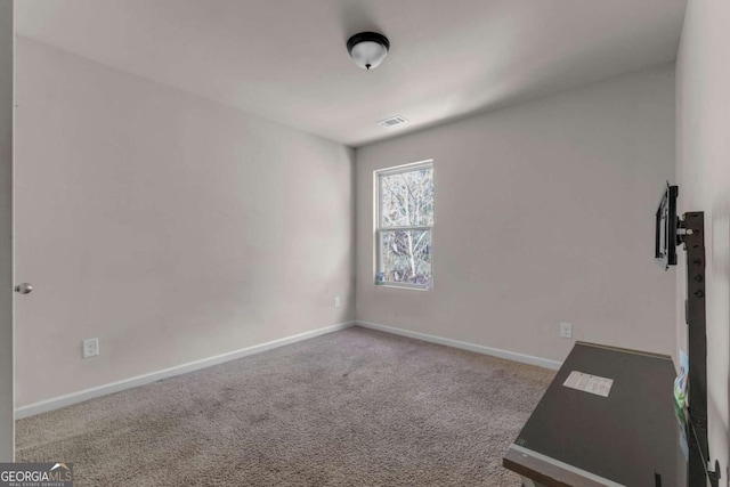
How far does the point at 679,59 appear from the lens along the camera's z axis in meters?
2.19

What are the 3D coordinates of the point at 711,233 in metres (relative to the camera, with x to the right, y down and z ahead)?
(1.14, -0.03, 1.08)

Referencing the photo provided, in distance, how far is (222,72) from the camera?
2.57m

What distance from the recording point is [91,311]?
2.41 meters

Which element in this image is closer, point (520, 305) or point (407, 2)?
point (407, 2)

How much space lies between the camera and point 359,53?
2.17m

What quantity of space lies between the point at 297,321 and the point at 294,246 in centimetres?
86

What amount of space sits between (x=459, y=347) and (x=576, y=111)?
2463 millimetres

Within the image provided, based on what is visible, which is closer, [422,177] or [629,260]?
[629,260]

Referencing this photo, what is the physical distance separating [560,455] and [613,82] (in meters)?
2.98

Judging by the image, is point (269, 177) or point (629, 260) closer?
point (629, 260)

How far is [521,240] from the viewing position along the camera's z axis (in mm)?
3094

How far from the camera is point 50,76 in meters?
2.24

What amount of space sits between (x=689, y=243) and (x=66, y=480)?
2532 millimetres

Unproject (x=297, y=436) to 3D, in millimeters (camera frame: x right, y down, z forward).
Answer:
(-400, 1137, 1938)

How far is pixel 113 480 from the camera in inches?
61.9

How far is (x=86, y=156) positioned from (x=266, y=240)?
1607 millimetres

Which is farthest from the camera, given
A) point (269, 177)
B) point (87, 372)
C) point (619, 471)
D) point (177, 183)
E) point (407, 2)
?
point (269, 177)

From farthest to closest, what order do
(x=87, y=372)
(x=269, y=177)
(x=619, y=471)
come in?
(x=269, y=177)
(x=87, y=372)
(x=619, y=471)

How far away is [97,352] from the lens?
2.43 m

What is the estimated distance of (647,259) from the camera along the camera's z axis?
2.50 m

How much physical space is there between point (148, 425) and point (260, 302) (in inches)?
60.2

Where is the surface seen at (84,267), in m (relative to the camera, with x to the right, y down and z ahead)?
(-2.03, 0.17, 2.39)
